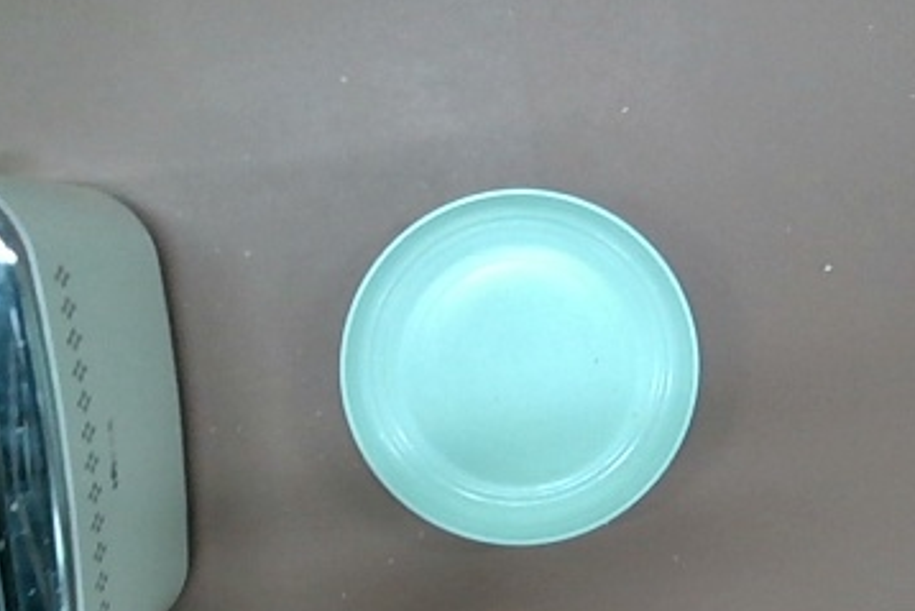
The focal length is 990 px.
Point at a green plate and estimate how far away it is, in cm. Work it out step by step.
Pixel: (517, 361)
Opposite edges: (341, 366), (696, 366)
Apparent span = 696 - 341 = 355 px
Physical span ≈ 19.8 cm
Depth = focal length × physical span / apparent span = 990 × 19.8 / 355 = 55.2 cm
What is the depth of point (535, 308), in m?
0.563
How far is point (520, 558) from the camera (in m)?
0.593
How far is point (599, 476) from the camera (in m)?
0.575
